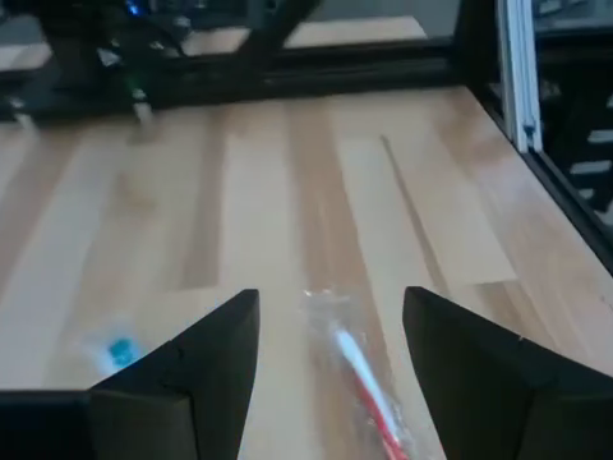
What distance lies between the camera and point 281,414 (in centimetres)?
19.2

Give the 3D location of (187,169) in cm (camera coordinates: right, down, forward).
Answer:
(-9.4, -4.8, 32.4)

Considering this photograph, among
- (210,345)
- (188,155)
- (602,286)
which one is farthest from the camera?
(188,155)

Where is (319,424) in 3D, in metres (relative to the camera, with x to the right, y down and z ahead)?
(0.006, 0.089, 0.188)

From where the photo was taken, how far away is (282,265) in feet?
0.835

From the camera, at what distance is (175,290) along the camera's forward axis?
0.243 meters

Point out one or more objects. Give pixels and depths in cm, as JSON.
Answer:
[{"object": "pink toothbrush", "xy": [363, 385], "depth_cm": 20.0}]

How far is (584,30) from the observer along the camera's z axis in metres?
0.419

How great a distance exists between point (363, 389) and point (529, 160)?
8.93 inches

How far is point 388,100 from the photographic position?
15.33 inches

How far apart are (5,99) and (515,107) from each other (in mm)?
458

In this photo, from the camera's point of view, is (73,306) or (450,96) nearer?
(73,306)

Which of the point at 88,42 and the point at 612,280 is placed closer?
the point at 612,280

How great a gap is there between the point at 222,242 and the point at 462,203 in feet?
0.543

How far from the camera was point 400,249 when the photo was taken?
0.260m

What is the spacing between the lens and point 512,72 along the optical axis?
0.330 m

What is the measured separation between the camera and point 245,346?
0.278 ft

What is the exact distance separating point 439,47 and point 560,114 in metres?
0.144
